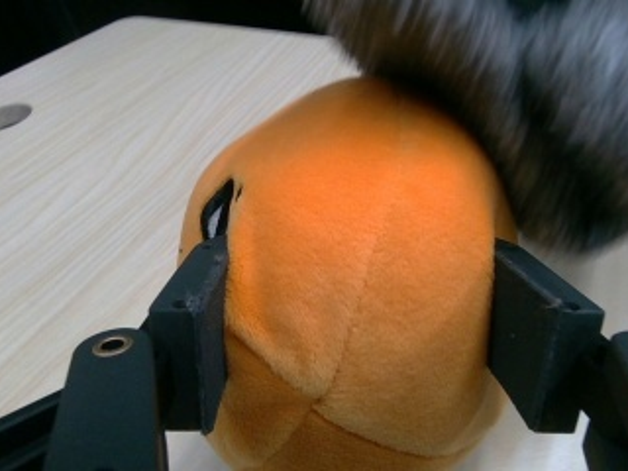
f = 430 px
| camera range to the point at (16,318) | 9 in |
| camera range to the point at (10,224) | 11 in |
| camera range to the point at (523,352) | 3 in |
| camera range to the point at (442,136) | 4 in |
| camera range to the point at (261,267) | 3 in |
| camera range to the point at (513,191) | 4 in |
